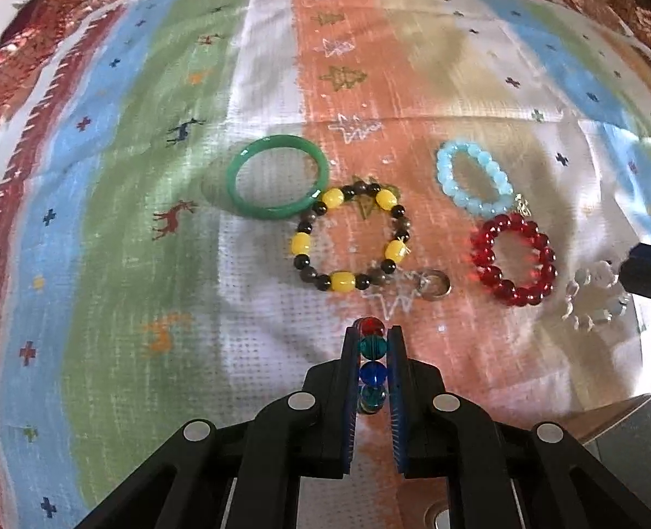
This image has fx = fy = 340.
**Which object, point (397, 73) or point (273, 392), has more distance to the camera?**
point (397, 73)

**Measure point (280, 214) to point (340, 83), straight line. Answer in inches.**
6.0 inches

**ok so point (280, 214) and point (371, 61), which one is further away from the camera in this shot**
point (371, 61)

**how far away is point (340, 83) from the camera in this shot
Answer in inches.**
11.0 inches

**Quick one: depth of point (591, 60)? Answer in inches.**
14.0 inches

